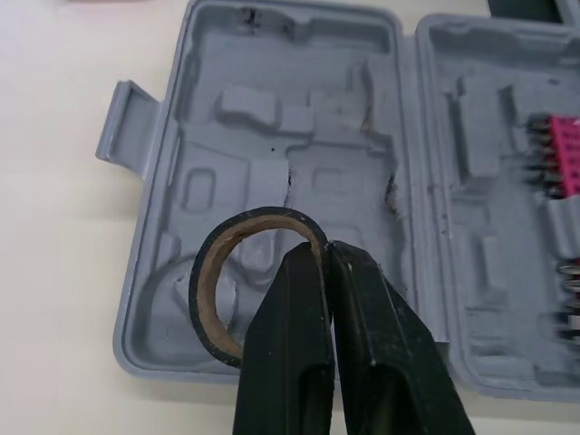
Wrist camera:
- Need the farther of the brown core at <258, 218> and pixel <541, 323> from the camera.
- Pixel <541, 323> lies farther out.
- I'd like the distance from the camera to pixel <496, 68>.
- I'd say 21.2 centimeters.
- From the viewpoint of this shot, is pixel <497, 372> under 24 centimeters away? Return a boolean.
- true
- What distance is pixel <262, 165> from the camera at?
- Its depth is about 16.4 centimeters.
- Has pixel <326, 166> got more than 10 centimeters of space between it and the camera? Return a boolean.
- true
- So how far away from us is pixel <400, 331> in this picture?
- I'd estimate 6.3 centimeters.
